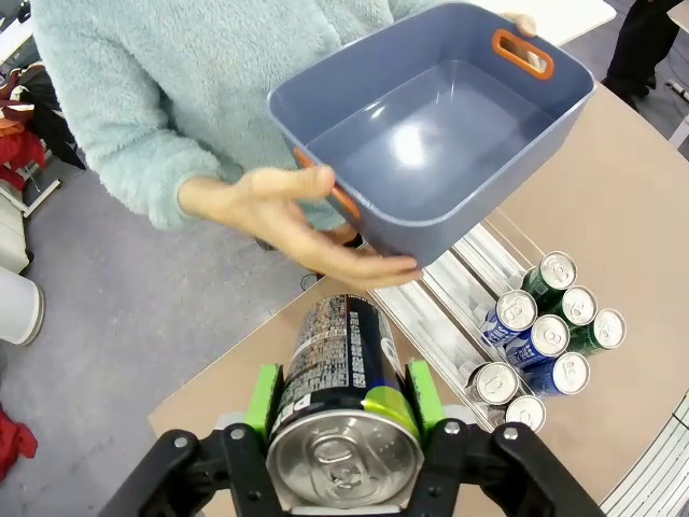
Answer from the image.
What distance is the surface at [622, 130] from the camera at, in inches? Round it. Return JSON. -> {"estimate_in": 26}
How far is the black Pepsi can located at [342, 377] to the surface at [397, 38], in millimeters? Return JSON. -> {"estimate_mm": 375}
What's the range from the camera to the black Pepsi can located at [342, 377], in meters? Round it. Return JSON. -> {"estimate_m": 0.12}
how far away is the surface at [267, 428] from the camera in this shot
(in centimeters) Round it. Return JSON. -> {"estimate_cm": 11}
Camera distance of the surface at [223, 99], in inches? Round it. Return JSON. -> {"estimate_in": 16}
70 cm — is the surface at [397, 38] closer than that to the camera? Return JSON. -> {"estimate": true}
